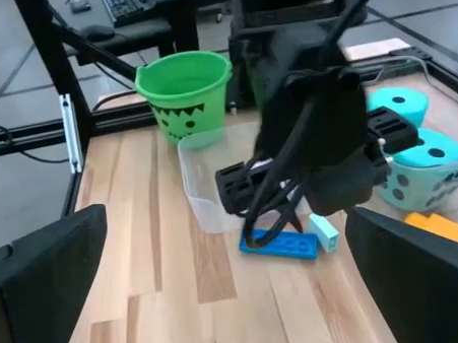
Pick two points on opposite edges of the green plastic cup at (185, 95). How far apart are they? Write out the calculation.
Real size ≈ 13.3 cm
Edge pixels: (151, 107), (228, 80)
Apparent size = √((228 − 151)² + (107 − 80)²) = 82 px
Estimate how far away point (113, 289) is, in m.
0.425
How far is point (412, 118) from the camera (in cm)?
47.2
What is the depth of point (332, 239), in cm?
40.5
